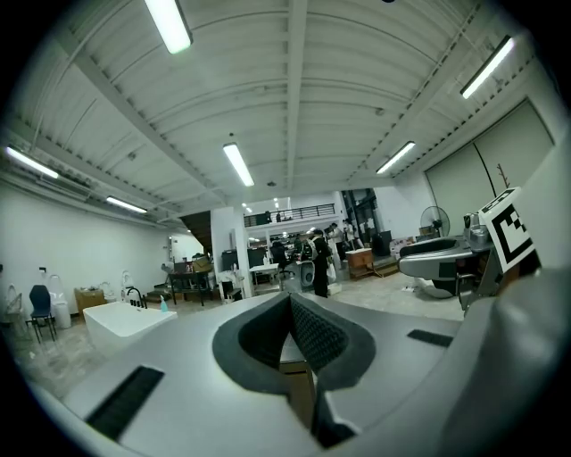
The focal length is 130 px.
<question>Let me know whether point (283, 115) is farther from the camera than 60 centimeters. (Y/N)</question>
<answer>Y</answer>
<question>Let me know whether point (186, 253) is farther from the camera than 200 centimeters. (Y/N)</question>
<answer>Y</answer>
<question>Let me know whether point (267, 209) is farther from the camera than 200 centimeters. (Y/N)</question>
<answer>Y</answer>
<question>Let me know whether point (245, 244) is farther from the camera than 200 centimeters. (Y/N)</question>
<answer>Y</answer>
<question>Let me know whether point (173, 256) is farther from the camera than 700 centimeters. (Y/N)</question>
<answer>N</answer>
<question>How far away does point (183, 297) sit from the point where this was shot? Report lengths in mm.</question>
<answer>3136 millimeters</answer>
